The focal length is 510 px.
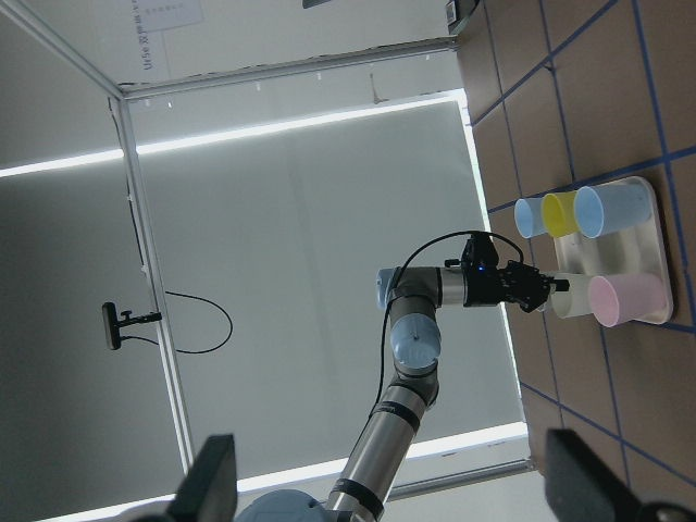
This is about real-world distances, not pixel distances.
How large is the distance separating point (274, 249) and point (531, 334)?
1555 millimetres

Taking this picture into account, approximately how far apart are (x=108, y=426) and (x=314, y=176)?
1606mm

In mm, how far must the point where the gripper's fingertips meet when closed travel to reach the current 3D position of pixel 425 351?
624

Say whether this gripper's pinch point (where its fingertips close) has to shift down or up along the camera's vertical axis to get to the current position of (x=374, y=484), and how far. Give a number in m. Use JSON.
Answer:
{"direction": "down", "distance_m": 0.249}

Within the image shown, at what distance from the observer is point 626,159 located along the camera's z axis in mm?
761

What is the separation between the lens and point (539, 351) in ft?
4.002

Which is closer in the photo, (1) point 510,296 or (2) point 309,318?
(1) point 510,296

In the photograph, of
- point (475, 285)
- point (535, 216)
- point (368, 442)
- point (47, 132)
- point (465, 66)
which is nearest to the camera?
point (368, 442)

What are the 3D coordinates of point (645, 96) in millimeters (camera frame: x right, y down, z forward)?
(406, -227, 694)

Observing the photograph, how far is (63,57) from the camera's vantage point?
1.019m

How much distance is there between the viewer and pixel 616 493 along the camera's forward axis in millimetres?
110

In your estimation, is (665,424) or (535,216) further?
(535,216)

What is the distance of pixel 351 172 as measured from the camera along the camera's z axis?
2.554 m

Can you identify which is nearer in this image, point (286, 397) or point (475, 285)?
point (475, 285)

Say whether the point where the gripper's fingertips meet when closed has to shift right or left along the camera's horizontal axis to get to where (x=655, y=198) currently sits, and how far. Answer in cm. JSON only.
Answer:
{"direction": "right", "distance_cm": 41.7}

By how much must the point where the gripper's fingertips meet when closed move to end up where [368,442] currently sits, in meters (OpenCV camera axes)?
(0.014, 0.209, 0.585)

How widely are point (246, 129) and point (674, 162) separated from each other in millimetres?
2164

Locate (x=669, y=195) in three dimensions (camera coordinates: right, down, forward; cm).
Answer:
(43.3, -9.0, 68.5)

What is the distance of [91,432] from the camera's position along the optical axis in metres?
2.489

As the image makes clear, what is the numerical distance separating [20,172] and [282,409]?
68.44 inches

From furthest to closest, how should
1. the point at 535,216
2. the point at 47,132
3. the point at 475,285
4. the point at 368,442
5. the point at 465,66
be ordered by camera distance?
1. the point at 47,132
2. the point at 465,66
3. the point at 535,216
4. the point at 475,285
5. the point at 368,442

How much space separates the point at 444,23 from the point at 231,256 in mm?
1539

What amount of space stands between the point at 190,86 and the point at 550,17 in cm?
91.3

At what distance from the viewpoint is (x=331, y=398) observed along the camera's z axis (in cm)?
254.3

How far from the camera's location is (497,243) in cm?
136.1

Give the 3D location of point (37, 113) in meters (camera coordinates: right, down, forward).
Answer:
(-1.529, -0.721, 2.462)

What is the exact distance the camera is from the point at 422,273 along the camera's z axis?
34.28 inches
